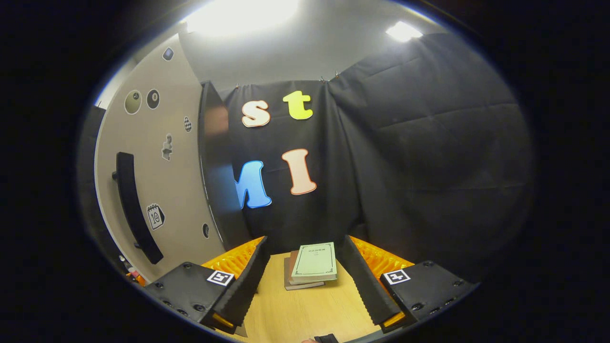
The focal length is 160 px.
Q: what is distance of the spot at pixel [219, 141] to the camera
Use mm. Digits only.
A: 509
Q: Depth of the spot at pixel [369, 272] from the viewer (mm)? Digits only.
A: 76
Q: If you measured straight from the spot at pixel [258, 199] to the spot at pixel [281, 72] with a ruler, what would you get (mm)? Digits only.
A: 1096
Q: Checking: how far is the spot at pixel [266, 161] from my camera right now (mm)? Digits only.
A: 878
